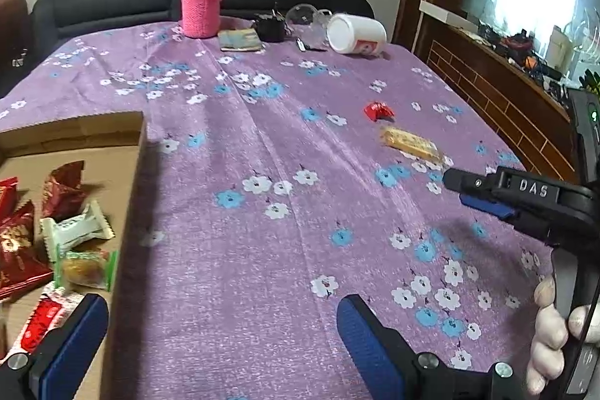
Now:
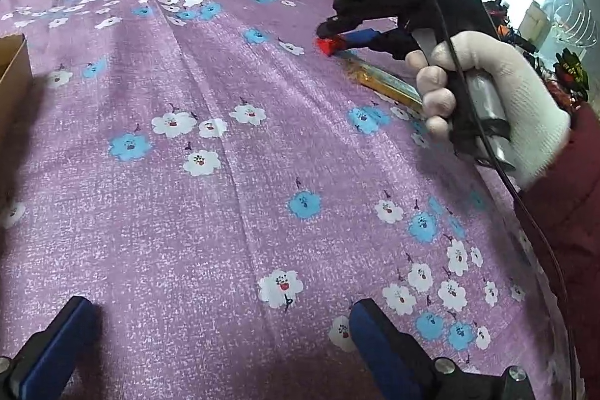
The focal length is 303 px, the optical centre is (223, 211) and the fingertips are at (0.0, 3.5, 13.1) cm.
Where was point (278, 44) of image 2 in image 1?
[326, 119]
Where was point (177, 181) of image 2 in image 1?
[262, 222]
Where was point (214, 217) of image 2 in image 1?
[285, 244]
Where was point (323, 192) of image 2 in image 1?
[354, 229]
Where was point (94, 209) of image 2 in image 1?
[210, 237]
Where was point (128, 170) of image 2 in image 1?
[230, 214]
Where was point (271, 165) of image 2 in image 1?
[321, 212]
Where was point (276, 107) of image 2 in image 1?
[324, 171]
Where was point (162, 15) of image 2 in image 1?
[238, 94]
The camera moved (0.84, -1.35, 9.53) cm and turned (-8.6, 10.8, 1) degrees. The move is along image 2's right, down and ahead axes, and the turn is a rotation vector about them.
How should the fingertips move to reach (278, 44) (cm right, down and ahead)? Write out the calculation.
In image 1: (326, 119)
Lens distortion: too large to triangulate
Depth by eye ≈ 25.5 cm
Right of the camera ≈ 5.3 cm
Down from the camera ≈ -16.0 cm
Offset = (right, down, depth) − fingertips = (5.3, -16.0, 25.5) − (0.0, 3.5, 13.1) = (5.3, -19.5, 12.4) cm
Would closing now pinch that exact spot? no
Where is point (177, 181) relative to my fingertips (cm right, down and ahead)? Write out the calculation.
In image 1: (262, 222)
Lens distortion: small
Corrected for the turn = (262, 222) rotated by (8.6, -10.8, -1) degrees = (204, 176)
Parallax in x = 204 − 177 = 27 px
Pixels from centre = 204 − 223 = -19 px
Depth = (focal length × move right − pixels from centre × move ahead) ÷ parallax = (303 × 0.84 − (-19) × 9.53) ÷ 27 = (254.52 − (-181.07)) ÷ 27 = 435.59 ÷ 27 = 16.1 cm
Right of the camera = (x − centre x) × depth ÷ focal length = (177 − 223) × 16.1 ÷ 303 = -2.4 cm
Down from the camera = (y − centre y) × depth ÷ focal length = (181 − 211) × 16.1 ÷ 303 = -1.6 cm
Offset = (right, down, depth) − fingertips = (-2.4, -1.6, 16.1) − (0.0, 3.5, 13.1) = (-2.4, -5.1, 3.0) cm
Would closing now pinch that exact spot? no
